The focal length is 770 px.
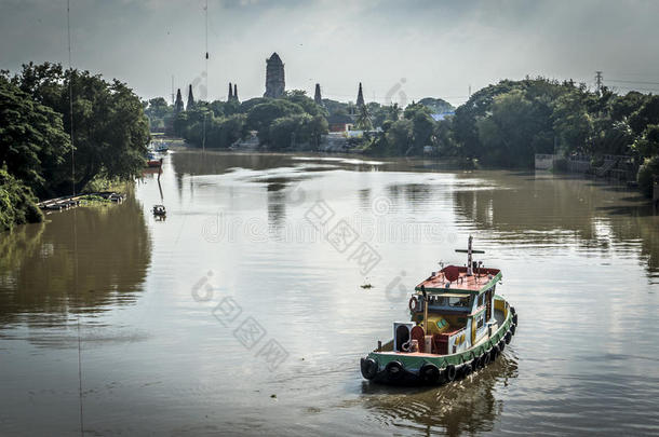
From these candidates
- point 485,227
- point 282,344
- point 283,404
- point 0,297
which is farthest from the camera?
point 485,227

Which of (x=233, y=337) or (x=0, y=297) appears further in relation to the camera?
(x=0, y=297)

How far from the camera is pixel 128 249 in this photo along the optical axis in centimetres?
5281

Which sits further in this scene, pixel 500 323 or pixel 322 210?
pixel 322 210

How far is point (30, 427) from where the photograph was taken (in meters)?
22.4

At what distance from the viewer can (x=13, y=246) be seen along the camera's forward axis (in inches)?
2126

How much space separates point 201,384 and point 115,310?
11442 mm

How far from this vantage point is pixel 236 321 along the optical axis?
109 ft

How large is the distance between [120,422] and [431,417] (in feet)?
30.4

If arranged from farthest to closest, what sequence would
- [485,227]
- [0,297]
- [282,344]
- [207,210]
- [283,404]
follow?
[207,210] → [485,227] → [0,297] → [282,344] → [283,404]

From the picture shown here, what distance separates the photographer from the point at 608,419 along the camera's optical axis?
22750 mm

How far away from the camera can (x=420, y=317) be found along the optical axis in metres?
26.9

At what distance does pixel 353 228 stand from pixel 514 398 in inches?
1514

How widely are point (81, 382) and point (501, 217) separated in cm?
4983

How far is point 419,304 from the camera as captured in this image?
89.9 ft

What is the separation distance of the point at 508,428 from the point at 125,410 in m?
11.6

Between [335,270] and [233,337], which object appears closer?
[233,337]

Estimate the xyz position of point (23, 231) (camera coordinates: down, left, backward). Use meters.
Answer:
(1.04, 24.58, -61.44)

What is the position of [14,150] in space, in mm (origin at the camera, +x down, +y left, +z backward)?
(-5818, 26920, -65438)

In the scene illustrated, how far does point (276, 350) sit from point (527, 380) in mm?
9279

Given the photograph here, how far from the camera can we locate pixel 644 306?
3500cm

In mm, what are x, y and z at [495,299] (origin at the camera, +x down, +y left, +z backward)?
(3306, -6766, -31234)

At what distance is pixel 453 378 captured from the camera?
24766mm
